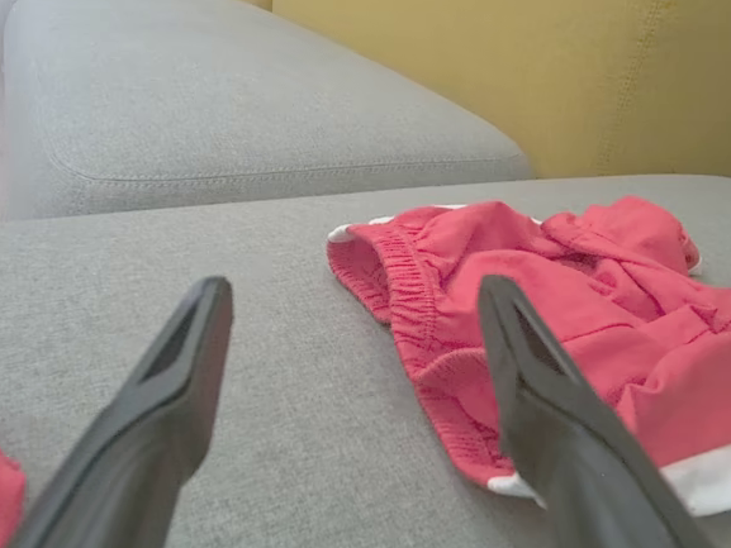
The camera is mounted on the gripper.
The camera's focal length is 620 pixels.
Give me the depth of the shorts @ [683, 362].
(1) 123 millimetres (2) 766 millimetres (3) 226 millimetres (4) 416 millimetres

3

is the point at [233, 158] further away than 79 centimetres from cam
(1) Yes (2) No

2

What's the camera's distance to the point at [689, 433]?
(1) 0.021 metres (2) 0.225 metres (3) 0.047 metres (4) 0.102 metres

2

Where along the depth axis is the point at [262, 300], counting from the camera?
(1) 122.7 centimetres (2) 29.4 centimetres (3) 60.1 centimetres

2

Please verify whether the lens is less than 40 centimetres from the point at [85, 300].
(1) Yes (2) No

1

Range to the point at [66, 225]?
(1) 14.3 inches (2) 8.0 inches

1

